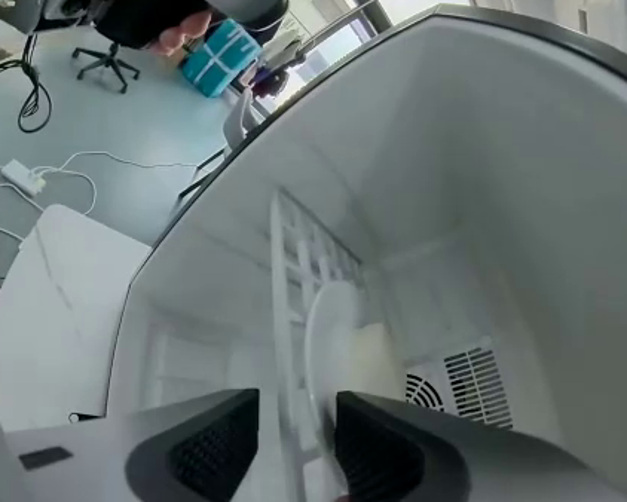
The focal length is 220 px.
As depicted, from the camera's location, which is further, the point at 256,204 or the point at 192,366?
the point at 192,366

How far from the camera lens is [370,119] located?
5.65 inches

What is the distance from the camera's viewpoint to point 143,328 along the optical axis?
0.245m

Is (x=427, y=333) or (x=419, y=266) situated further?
(x=419, y=266)

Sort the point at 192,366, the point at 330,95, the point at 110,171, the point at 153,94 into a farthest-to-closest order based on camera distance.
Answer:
the point at 153,94 → the point at 110,171 → the point at 192,366 → the point at 330,95

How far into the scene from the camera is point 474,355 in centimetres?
17.0

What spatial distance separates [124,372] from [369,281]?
0.326 meters

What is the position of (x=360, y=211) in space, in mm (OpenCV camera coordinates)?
(43, -36, 204)

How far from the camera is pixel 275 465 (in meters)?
0.215

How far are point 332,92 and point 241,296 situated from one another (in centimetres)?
24.6

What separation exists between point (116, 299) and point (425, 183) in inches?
16.99

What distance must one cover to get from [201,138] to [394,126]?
2713 mm

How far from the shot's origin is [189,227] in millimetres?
200

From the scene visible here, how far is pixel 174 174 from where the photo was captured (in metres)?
1.758

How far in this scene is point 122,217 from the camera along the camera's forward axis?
127.6 centimetres

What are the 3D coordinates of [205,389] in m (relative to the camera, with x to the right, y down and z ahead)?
(-0.159, 0.203, 0.270)

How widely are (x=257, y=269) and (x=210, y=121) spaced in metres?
3.077

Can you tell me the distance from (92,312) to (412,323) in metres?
0.425

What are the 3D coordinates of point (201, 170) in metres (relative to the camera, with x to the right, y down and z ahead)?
(-1.053, -0.797, 1.967)

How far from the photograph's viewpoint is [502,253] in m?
0.183

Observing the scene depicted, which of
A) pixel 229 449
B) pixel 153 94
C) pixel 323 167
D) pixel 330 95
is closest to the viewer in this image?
pixel 229 449

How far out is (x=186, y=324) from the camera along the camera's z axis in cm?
29.5

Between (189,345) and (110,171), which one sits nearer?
(189,345)
